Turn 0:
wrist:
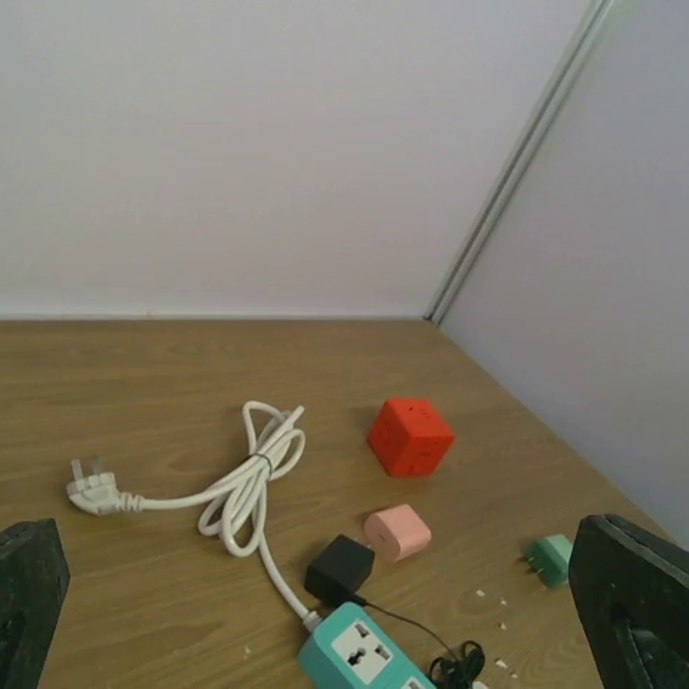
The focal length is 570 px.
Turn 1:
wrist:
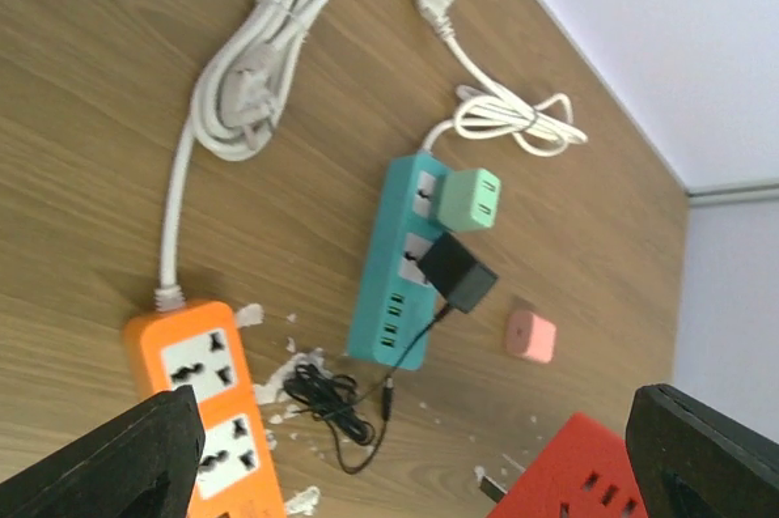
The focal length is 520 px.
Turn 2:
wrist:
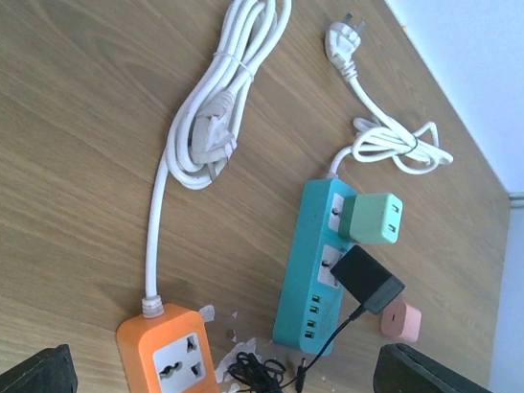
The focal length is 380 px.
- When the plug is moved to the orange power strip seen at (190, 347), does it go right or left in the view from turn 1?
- left
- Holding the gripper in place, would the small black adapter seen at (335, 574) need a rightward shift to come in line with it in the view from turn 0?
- no
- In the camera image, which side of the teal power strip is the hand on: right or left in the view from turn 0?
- left
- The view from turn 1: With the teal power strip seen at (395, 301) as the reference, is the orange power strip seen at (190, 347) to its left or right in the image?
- left
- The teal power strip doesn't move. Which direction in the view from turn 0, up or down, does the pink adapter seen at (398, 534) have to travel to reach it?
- down
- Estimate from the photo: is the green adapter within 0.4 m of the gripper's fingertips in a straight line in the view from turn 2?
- yes
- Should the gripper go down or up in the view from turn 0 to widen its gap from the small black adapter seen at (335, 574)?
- up
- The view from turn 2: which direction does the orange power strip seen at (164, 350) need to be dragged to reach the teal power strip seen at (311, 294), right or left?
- right
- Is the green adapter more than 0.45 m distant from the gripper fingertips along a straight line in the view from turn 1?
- no
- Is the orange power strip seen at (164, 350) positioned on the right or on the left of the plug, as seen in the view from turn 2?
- left
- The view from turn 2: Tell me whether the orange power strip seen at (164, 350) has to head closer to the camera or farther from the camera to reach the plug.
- farther
